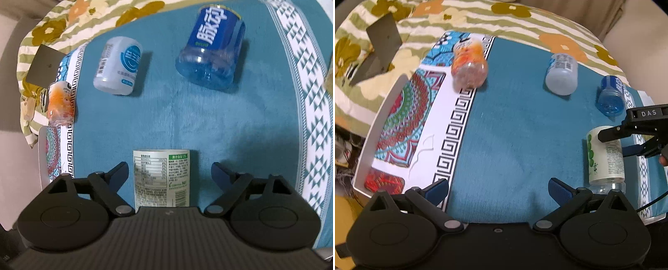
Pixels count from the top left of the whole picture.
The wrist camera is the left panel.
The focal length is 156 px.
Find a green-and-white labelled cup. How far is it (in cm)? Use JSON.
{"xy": [161, 178], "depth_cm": 13.6}
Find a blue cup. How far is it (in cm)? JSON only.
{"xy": [212, 52], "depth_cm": 12.6}
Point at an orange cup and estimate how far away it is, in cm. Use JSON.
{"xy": [60, 104], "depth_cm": 24.8}
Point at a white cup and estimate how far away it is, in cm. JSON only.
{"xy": [117, 66], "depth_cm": 18.0}
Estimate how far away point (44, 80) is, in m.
0.528
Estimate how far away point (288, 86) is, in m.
0.144
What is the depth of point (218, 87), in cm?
16.9
